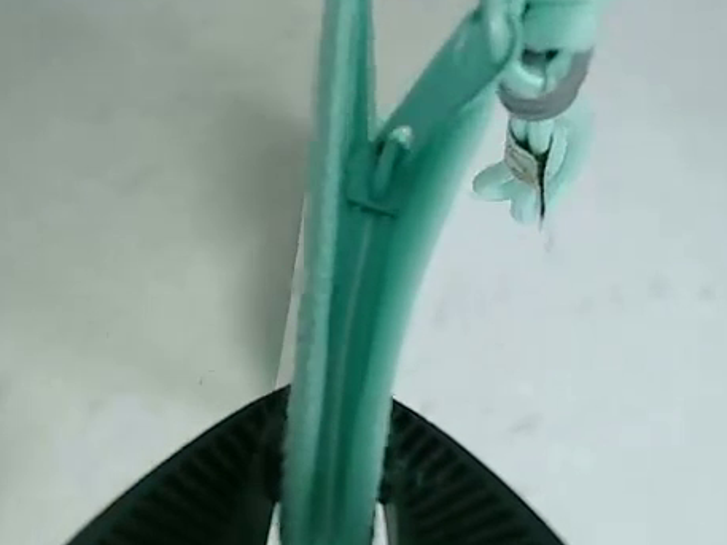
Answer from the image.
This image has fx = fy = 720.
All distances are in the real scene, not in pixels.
measured distance pixel 169,282 to pixel 266,369: 56 mm.
measured distance pixel 85,102 to pixel 11,137: 30 mm.
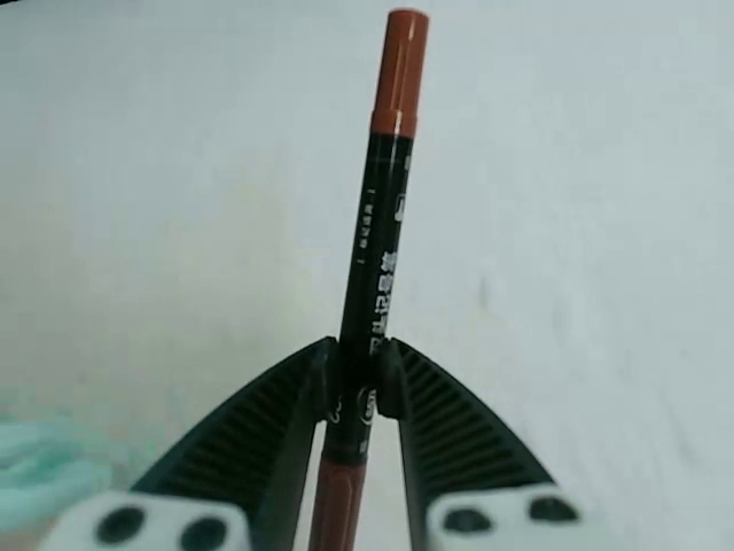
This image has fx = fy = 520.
measured distance pixel 338,295 to the marker @ 377,219: 123 mm.
measured distance pixel 391,450 to pixel 576,206: 134 mm.
